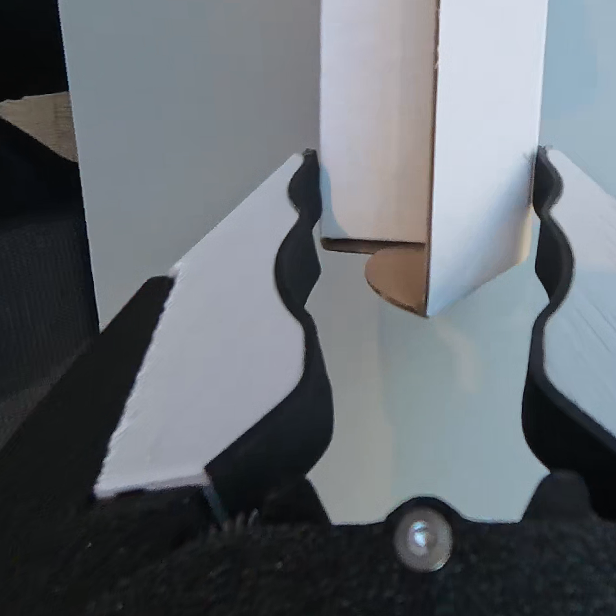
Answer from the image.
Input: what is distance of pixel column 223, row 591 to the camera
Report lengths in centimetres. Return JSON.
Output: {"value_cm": 6}
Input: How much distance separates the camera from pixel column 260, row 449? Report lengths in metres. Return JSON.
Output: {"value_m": 0.07}
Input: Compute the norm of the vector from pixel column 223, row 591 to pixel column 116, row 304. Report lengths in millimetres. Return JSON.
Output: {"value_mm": 246}
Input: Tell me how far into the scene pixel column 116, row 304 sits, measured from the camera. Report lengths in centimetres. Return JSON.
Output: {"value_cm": 29}
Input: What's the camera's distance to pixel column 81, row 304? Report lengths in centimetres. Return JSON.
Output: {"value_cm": 29}
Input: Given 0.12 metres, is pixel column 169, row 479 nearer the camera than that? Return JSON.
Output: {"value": true}
